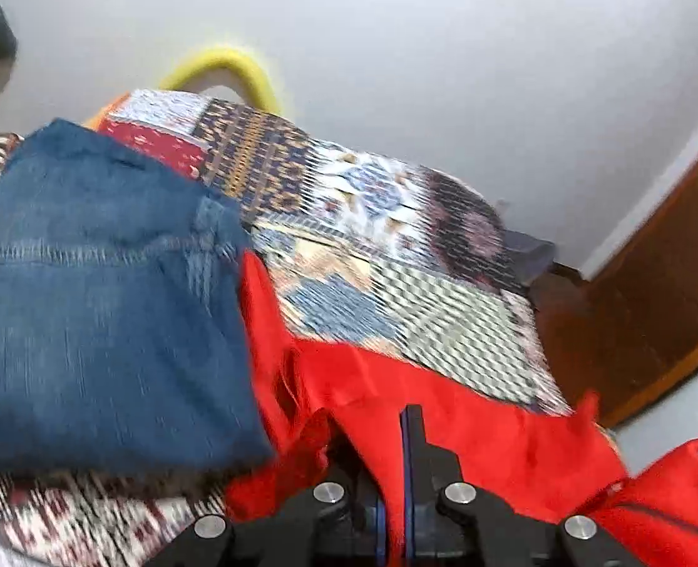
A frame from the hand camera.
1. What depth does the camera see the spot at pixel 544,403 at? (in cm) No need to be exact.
53
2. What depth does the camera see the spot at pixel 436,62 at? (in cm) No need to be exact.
111
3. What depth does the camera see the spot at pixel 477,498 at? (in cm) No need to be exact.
7
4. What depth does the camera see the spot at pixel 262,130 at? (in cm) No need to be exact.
57
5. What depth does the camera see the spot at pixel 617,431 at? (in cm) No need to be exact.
107
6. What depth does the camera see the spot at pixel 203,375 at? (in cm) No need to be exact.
19
